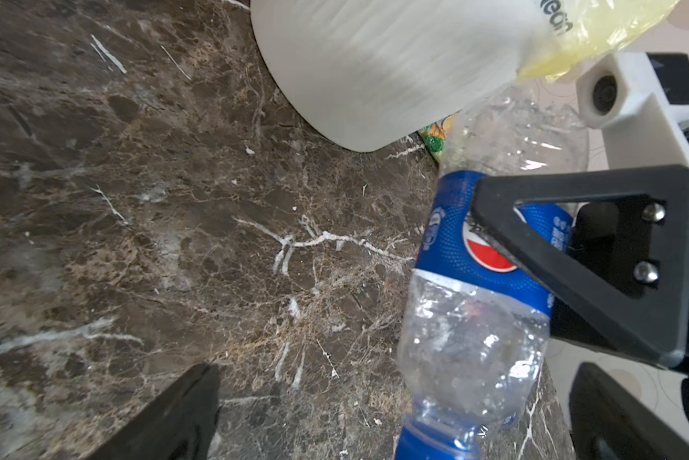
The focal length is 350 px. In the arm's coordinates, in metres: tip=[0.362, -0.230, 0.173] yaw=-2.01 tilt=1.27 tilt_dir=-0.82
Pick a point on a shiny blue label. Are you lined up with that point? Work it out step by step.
Shiny blue label: pixel (455, 239)
Going straight down, the gripper lands at: (139, 423)
Offset right in the image ≈ 0.030 m
Offset up in the image ≈ 0.049 m
Image right, in the arm's axes = (cos(yaw), sin(yaw)) = (cos(-2.01), sin(-2.01)) = (-0.425, -0.905)
Image up, in the arm's axes = (-sin(yaw), cos(yaw)) = (0.905, -0.425)
Move = offset right × image right + offset up × image up = 0.030 × (-0.425, -0.905) + 0.049 × (0.905, -0.425) = (0.032, -0.048) m
New position = tip + move = (0.362, -0.230) + (0.032, -0.048) = (0.394, -0.278) m
Distance to move = √(0.032² + (-0.048)²) = 0.058 m
Lined up (within 0.02 m)? 0.058 ≥ 0.02, so no
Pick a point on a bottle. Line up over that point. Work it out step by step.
Bottle: pixel (470, 348)
Going straight down, the gripper lands at: (139, 423)
Offset right in the image ≈ 0.044 m
Offset up in the image ≈ 0.016 m
Image right, in the arm's axes = (cos(yaw), sin(yaw)) = (cos(-2.01), sin(-2.01)) = (-0.425, -0.905)
Image up, in the arm's axes = (-sin(yaw), cos(yaw)) = (0.905, -0.425)
Move = offset right × image right + offset up × image up = 0.044 × (-0.425, -0.905) + 0.016 × (0.905, -0.425) = (-0.004, -0.047) m
New position = tip + move = (0.362, -0.230) + (-0.004, -0.047) = (0.358, -0.277) m
Distance to move = √((-0.004)² + (-0.047)²) = 0.047 m
Lined up to begin with (within 0.02 m)? 0.047 ≥ 0.02, so no
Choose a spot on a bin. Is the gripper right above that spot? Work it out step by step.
Bin: pixel (384, 32)
Going straight down, the gripper lands at: (139, 423)
Offset right in the image ≈ 0.036 m
Offset up in the image ≈ 0.232 m
Image right, in the arm's axes = (cos(yaw), sin(yaw)) = (cos(-2.01), sin(-2.01)) = (-0.425, -0.905)
Image up, in the arm's axes = (-sin(yaw), cos(yaw)) = (0.905, -0.425)
Move = offset right × image right + offset up × image up = 0.036 × (-0.425, -0.905) + 0.232 × (0.905, -0.425) = (0.195, -0.131) m
New position = tip + move = (0.362, -0.230) + (0.195, -0.131) = (0.557, -0.361) m
Distance to move = √(0.195² + (-0.131)²) = 0.235 m
Lined up (within 0.02 m)? 0.235 ≥ 0.02, so no
